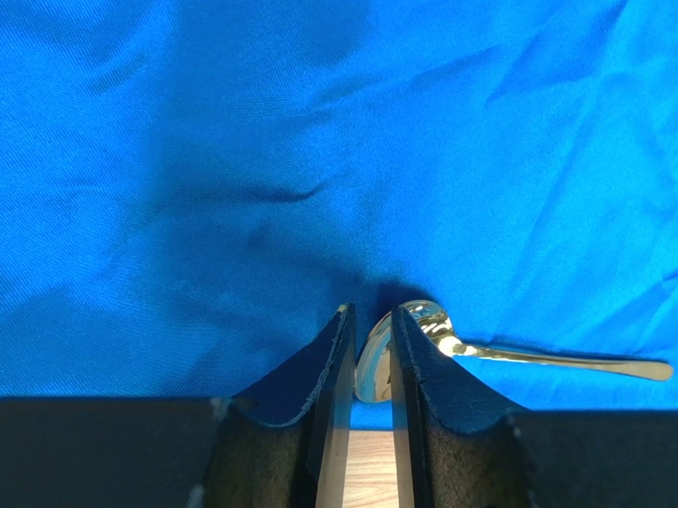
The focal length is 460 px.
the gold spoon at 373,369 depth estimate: 7 inches
